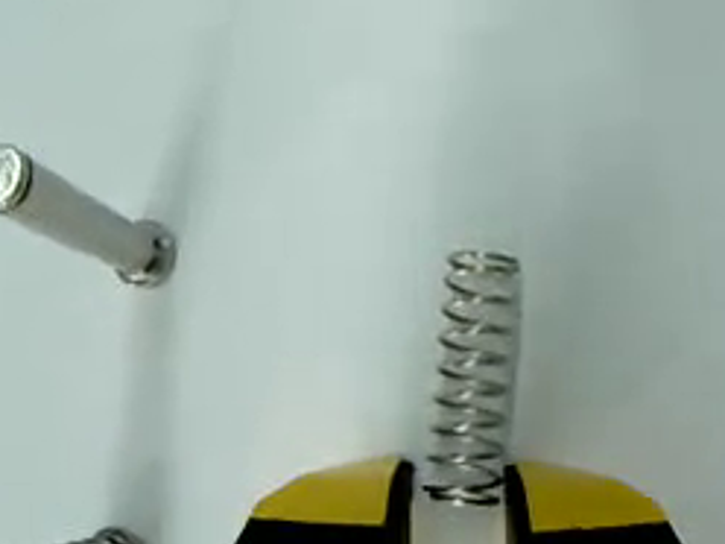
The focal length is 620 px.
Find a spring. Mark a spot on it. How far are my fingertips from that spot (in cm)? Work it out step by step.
Where the fingertips would meet: pixel (461, 489), depth ≈ 11.6 cm
Spring: pixel (480, 340), depth ≈ 12.5 cm
Ahead = object depth - fingertip depth = 12.5 - 11.6 = 0.9 cm
Right of the fingertips ≈ 0.4 cm
Down from the fingertips ≈ -3.0 cm
Straight-line distance = √(ahead² + right² + down²) = √(0.9² + 0.4² + (-3.0)²) = 3.2 cm
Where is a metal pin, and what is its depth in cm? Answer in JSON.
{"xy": [19, 188], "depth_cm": 8.4}
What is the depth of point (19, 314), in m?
0.13
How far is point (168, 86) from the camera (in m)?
0.15
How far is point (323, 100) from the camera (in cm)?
14.9
